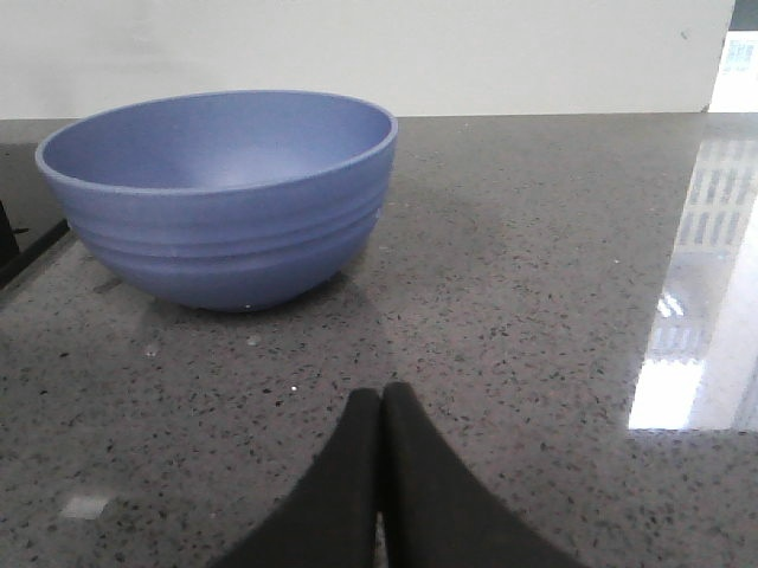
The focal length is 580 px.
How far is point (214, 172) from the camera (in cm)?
31.1
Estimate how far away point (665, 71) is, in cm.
52.5
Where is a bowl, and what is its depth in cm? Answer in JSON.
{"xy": [225, 201], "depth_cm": 19.0}
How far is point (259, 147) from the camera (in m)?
0.317
